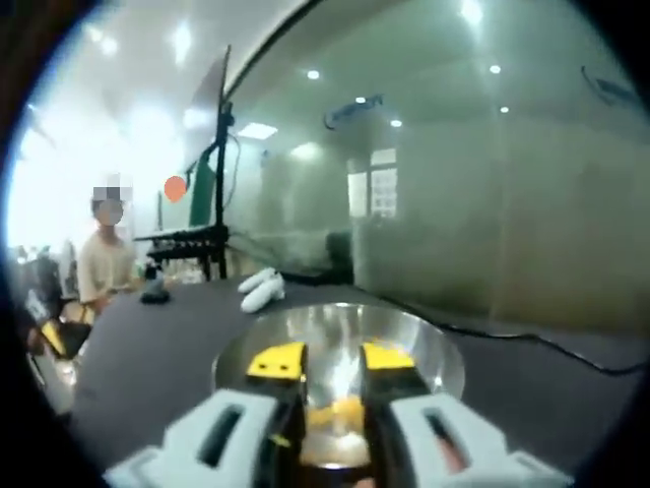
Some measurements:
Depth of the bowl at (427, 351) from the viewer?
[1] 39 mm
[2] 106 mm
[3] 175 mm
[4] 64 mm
3
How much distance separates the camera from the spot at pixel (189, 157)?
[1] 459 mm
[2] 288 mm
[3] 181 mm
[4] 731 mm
4
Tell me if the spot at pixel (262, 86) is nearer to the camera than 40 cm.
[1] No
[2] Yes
1
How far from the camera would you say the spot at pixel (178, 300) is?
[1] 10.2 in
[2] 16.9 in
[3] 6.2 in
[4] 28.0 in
2
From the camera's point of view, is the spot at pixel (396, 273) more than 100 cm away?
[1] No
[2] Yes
1
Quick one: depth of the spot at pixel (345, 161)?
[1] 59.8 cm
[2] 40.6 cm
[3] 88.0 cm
1
